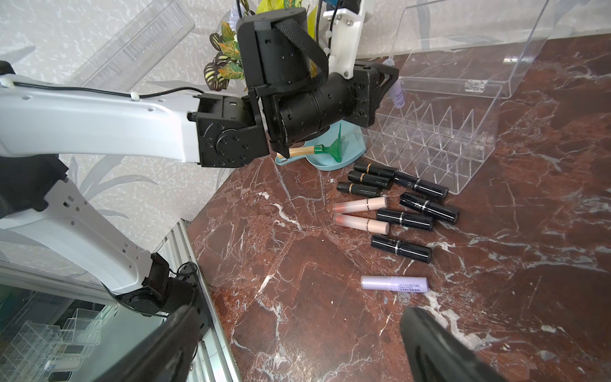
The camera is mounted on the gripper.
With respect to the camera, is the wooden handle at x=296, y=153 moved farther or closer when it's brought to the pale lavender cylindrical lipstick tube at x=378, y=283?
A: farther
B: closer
B: closer

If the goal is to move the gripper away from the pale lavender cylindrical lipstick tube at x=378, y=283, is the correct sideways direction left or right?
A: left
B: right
A: left

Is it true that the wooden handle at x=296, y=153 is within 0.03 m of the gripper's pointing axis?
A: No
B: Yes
A: No

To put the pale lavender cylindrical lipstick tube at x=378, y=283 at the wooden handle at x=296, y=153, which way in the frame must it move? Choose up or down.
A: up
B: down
A: up

